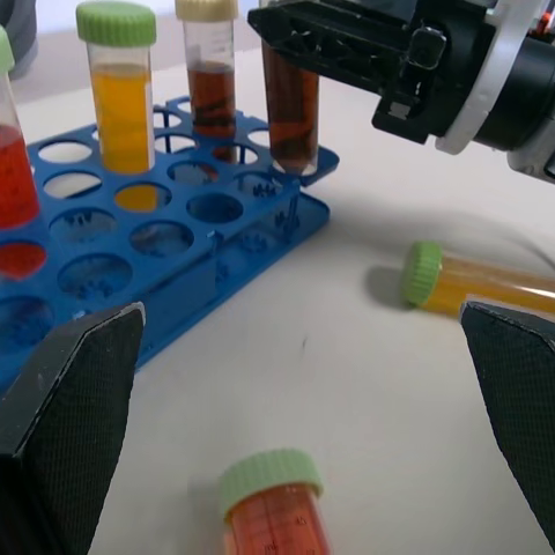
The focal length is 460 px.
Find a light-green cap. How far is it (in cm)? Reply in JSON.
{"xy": [105, 23], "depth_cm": 20.3}
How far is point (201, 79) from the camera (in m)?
0.275
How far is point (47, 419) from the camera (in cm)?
6.1
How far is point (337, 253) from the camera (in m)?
0.285
